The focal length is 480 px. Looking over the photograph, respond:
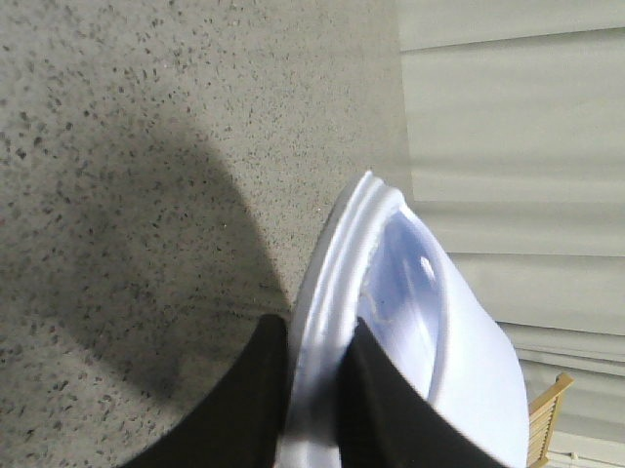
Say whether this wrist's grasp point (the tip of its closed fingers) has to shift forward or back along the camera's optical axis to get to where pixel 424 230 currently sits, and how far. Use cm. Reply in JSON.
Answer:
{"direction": "forward", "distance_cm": 4.3}

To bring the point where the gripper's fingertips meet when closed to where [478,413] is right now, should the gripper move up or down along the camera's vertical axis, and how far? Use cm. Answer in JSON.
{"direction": "down", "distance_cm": 2.8}

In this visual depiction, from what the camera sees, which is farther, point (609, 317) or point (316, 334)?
point (609, 317)

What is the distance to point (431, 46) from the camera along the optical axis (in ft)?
1.89

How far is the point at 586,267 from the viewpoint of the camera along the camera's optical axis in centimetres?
79.0

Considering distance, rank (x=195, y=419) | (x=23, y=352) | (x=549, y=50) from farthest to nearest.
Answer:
(x=549, y=50)
(x=23, y=352)
(x=195, y=419)

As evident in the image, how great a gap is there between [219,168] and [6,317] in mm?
116

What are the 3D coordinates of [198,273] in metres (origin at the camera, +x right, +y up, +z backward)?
(-0.052, -0.027, -0.220)

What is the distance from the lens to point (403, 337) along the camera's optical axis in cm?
16.4

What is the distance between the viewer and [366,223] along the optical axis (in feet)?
0.39

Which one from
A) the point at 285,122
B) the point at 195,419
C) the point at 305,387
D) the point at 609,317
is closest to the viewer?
the point at 195,419

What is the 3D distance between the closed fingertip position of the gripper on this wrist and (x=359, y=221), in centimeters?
3.3

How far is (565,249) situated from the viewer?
29.66 inches

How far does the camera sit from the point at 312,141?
340 mm

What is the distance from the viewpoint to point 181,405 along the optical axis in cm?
21.4

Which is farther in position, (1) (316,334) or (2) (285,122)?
(2) (285,122)

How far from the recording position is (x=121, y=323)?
0.577 ft

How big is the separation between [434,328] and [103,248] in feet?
0.38

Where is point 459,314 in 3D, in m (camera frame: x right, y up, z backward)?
(0.046, -0.032, -0.152)

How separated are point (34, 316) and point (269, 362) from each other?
9.1cm

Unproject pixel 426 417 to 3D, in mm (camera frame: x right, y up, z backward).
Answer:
(17, -31, -75)

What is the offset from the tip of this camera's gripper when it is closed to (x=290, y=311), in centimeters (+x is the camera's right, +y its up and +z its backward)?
(-1.5, -3.2, -20.7)

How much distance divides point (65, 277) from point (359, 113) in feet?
1.11

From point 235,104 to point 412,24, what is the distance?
399 mm

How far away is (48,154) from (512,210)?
703 millimetres

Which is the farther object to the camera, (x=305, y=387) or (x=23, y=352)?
(x=23, y=352)

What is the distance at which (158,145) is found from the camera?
0.618 ft
